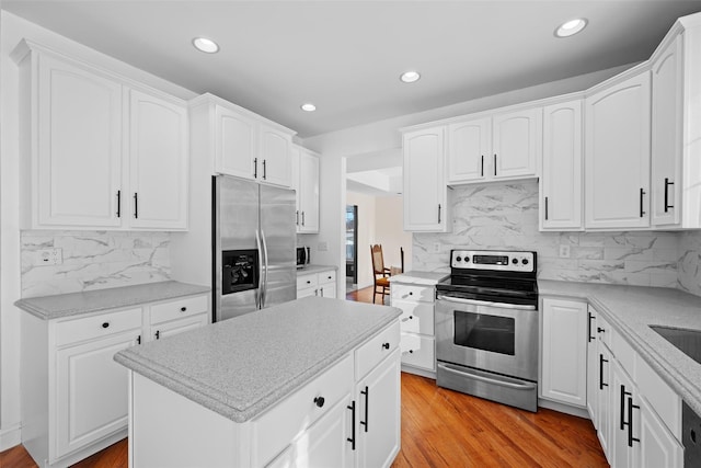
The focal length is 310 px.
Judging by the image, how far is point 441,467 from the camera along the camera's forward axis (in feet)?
5.92

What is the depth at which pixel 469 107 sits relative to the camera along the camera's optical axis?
3.17 m

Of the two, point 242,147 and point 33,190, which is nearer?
point 33,190

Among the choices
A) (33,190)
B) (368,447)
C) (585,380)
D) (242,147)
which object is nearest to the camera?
(368,447)

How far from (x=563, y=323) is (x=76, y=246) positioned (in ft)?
11.6

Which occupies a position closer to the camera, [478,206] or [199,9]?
[199,9]

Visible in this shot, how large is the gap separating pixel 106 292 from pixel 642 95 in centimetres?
390

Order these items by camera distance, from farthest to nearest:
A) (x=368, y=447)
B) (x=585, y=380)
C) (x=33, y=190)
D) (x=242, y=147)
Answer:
(x=242, y=147), (x=585, y=380), (x=33, y=190), (x=368, y=447)

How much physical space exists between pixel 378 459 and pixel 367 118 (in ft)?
10.5

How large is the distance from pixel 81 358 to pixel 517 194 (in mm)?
3504

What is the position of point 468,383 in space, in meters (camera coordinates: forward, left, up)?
(2.58, -0.98, -1.23)

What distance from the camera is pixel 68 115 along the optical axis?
1.93 m

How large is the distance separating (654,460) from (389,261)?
24.4 feet

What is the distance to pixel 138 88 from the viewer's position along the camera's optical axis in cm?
227

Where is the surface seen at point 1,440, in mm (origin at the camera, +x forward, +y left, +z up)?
(1878, 2101, -1240)

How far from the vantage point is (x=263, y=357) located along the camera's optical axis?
3.41 feet

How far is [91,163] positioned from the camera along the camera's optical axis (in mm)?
2043

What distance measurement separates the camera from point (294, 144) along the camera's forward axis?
12.9 ft

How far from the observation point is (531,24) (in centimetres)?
201

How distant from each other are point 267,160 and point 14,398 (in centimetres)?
243

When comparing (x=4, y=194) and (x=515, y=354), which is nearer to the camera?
(x=4, y=194)

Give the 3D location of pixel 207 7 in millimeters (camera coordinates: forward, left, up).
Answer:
(1832, 840, 1332)

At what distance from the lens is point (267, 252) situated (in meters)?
2.83
